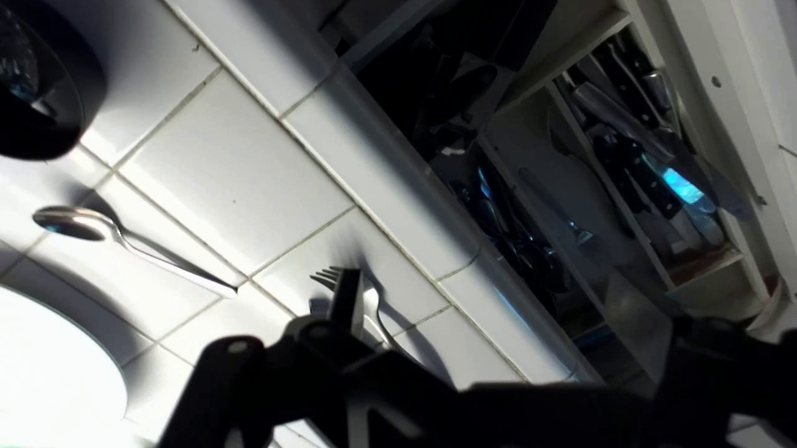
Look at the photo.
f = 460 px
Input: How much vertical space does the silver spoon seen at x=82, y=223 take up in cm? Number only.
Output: 2.3
